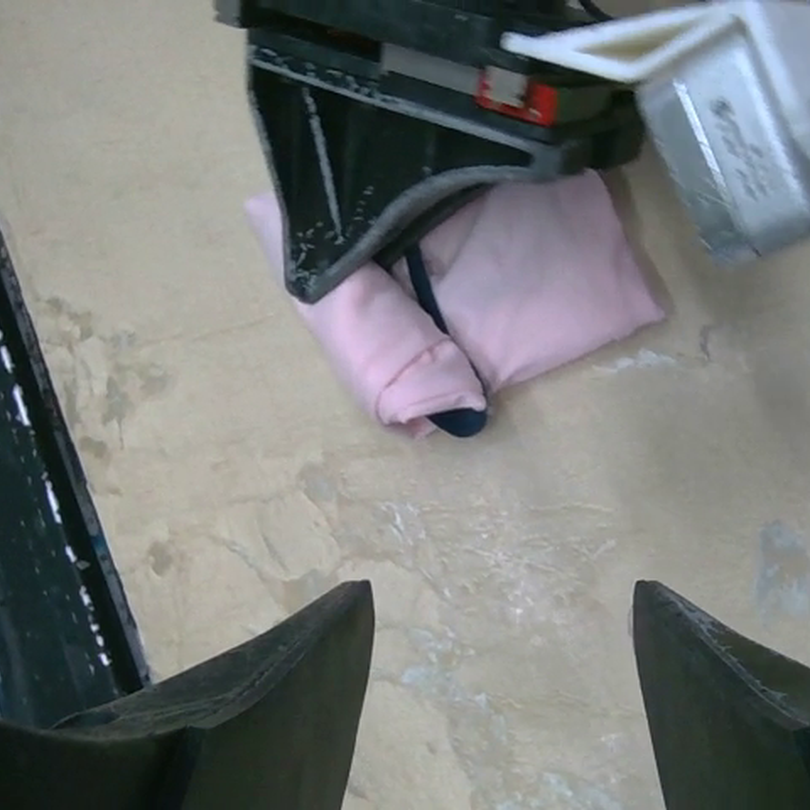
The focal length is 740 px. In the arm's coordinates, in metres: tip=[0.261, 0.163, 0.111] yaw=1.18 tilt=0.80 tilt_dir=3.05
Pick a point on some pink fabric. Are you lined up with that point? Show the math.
Pink fabric: pixel (539, 279)
Where the gripper would land if lowered vertically: (590, 527)
Error right in the image ≈ -0.016 m
Error up in the image ≈ 0.083 m
Image right, in the arm's axes = (cos(yaw), sin(yaw)) = (cos(1.18), sin(1.18)) = (0.381, 0.925)
Image up, in the arm's axes = (-sin(yaw), cos(yaw)) = (-0.925, 0.381)
Move = error right · image right + error up · image up = -0.016 · (0.381, 0.925) + 0.083 · (-0.925, 0.381) = (-0.083, 0.017) m
New position = tip + move = (0.261, 0.163) + (-0.083, 0.017) = (0.178, 0.180) m
Length of the move = √((-0.083)² + 0.017²) = 0.085 m
Lined up (within 0.02 m)? 0.085 ≥ 0.02, so no
